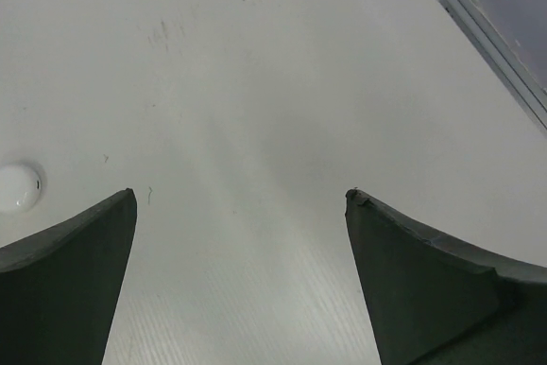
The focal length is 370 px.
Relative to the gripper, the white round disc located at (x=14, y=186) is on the left.
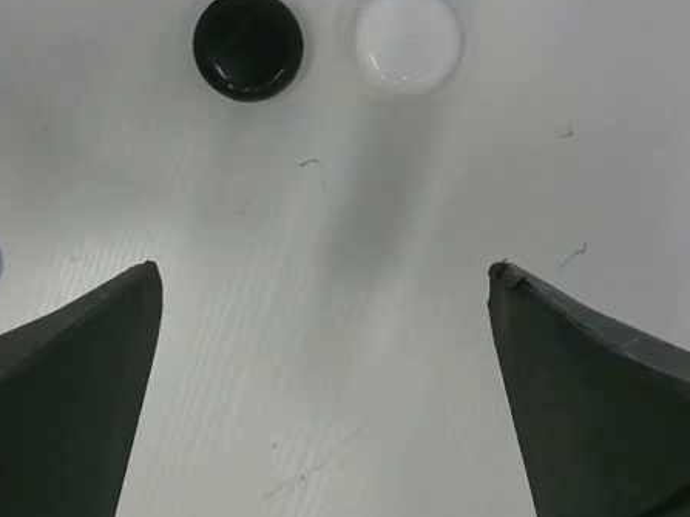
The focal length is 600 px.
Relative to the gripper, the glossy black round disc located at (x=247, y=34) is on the left.
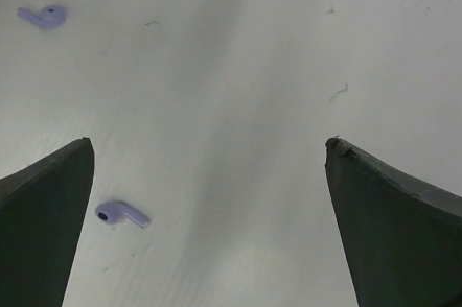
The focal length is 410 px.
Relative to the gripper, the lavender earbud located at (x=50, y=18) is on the left.
